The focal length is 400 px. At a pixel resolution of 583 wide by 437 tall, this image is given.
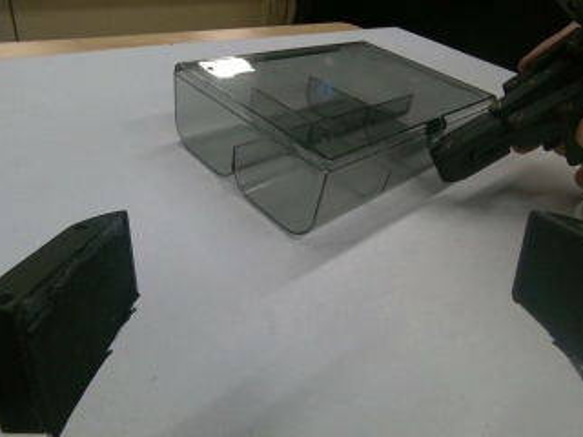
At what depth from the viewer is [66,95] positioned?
0.28m

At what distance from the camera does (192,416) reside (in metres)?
0.13

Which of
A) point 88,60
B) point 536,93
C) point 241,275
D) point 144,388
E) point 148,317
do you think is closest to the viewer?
point 144,388

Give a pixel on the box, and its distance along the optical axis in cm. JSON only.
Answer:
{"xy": [325, 128], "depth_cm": 25.5}

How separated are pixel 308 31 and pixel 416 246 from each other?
0.49 metres

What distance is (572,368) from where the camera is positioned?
167 millimetres

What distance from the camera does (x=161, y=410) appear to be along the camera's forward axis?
125mm

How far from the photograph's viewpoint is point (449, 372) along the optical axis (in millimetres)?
155

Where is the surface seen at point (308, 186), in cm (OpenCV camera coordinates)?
(0.8, -1.4, 17.8)

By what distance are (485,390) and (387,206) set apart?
4.45 inches

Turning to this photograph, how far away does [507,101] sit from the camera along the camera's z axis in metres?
0.23

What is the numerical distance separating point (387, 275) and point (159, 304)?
105mm

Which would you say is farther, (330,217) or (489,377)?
(330,217)

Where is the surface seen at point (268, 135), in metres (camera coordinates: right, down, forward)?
(-0.011, -0.039, 0.186)

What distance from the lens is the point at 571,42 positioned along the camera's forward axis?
232 mm

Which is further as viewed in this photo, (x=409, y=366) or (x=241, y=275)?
(x=241, y=275)

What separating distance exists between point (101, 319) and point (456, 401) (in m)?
0.13

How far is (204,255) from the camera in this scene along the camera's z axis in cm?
18.1
